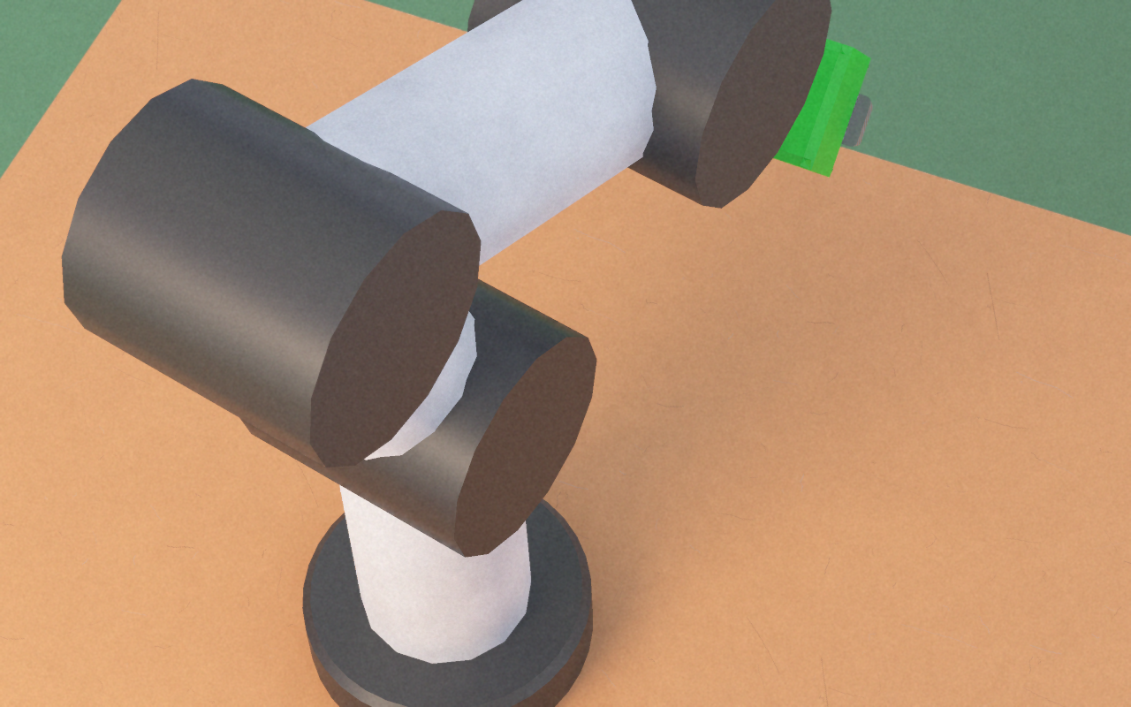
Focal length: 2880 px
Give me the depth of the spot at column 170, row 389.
Approximately 1.40 m.
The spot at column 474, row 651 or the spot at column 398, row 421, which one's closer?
I'd say the spot at column 398, row 421.
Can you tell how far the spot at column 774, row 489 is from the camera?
Depth: 1.36 m.
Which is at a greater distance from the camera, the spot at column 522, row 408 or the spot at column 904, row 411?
Looks like the spot at column 904, row 411.
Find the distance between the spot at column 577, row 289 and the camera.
Roughly 1.43 m from the viewpoint.
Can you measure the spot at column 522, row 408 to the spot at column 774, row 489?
Close to 0.27 m.
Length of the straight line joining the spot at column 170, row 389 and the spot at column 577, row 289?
I'd say 0.21 m.
